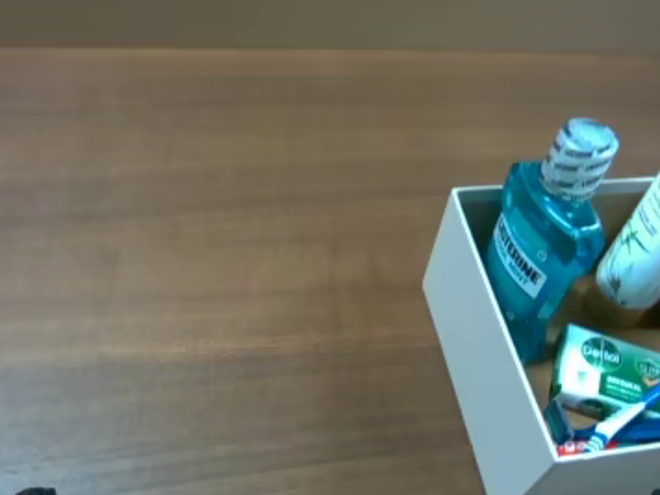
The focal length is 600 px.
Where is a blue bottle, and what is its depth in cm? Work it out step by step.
Position in the image: (545, 245)
Edge pixels: (497, 223), (598, 253)
Span in pixels = sqrt((598 - 497)^2 + (253 - 223)^2) = 105 px
Real span: about 6.4 cm
Distance from the camera = focal length * real span / span in pixels = 600 * 6.4 / 105 = 36.6 cm
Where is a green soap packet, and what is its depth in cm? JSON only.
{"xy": [607, 371], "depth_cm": 40.1}
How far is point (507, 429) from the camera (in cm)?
33.1
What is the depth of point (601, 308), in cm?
45.1
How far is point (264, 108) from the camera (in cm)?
57.7
